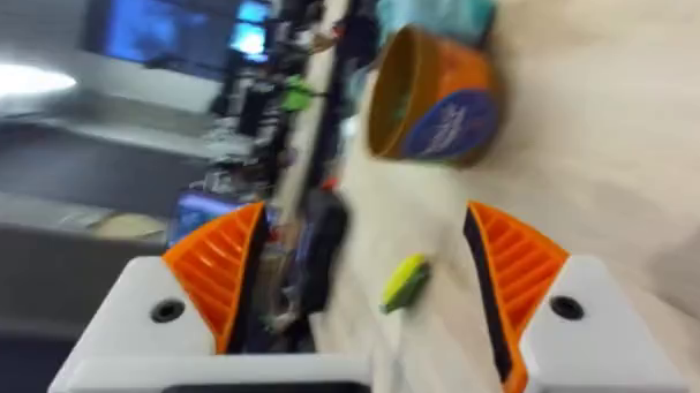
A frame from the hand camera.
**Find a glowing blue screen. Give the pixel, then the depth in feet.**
column 143, row 24, 14.3 ft

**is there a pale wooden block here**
no

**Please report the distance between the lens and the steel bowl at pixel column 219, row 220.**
No steel bowl in view, so I can't say.

